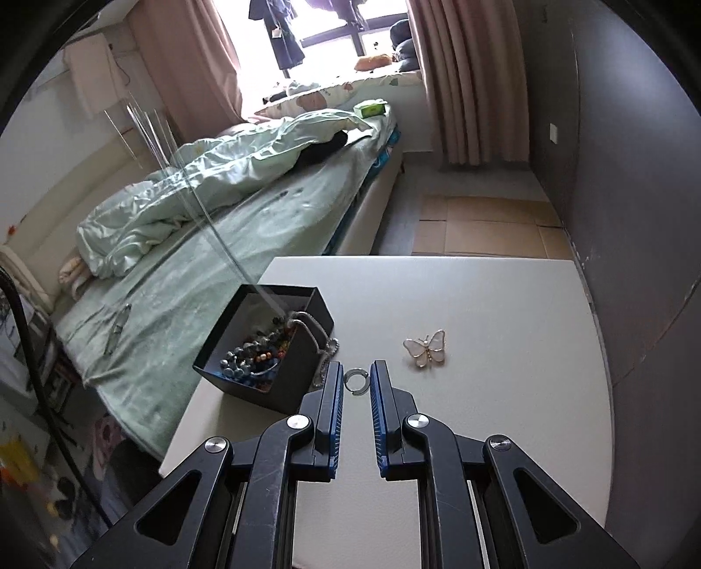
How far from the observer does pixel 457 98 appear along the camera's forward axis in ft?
3.446

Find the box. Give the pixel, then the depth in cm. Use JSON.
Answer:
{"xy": [280, 381], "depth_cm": 20.7}

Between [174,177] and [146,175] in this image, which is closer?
[174,177]

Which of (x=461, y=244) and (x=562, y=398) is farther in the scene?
(x=461, y=244)

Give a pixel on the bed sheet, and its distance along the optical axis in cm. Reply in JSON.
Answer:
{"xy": [245, 245], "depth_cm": 48.1}

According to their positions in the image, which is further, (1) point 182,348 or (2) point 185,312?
(2) point 185,312

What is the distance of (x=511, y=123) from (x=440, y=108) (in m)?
0.414

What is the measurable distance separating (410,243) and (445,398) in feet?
3.035

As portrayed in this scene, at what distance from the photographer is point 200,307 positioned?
0.385 metres

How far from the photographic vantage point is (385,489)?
0.559ft

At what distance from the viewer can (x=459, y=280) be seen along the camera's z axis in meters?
0.292

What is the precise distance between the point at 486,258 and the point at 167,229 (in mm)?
906

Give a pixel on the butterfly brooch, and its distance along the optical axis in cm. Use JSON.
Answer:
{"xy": [426, 348], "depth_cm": 24.3}

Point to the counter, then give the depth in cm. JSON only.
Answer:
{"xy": [482, 416], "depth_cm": 19.0}

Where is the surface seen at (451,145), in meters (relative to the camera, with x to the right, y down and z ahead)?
(0.556, -0.899, 1.295)

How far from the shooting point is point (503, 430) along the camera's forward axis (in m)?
0.175

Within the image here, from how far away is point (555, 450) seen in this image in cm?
14.5

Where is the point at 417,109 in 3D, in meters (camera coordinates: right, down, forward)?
(0.379, -1.152, 1.283)

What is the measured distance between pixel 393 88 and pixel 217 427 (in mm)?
1745

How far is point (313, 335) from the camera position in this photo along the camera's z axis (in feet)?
0.839

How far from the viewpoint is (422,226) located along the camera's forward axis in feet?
3.681
